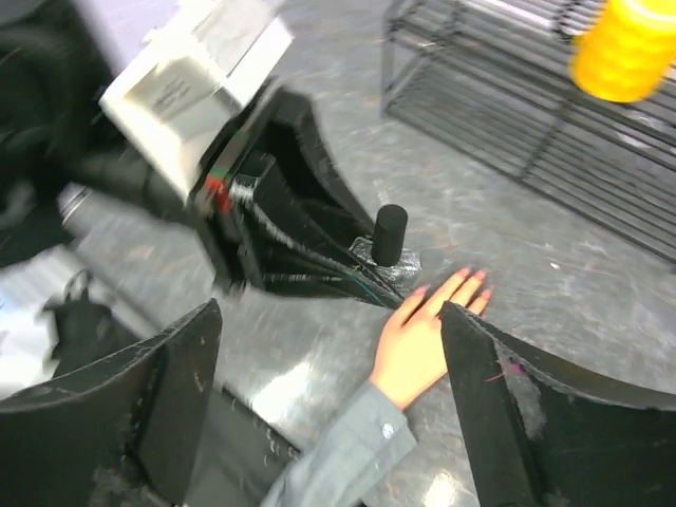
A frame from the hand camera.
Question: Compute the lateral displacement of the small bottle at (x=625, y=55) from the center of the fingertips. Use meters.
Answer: right: 0.27 meters

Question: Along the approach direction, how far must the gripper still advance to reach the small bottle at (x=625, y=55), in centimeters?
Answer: 30 centimeters

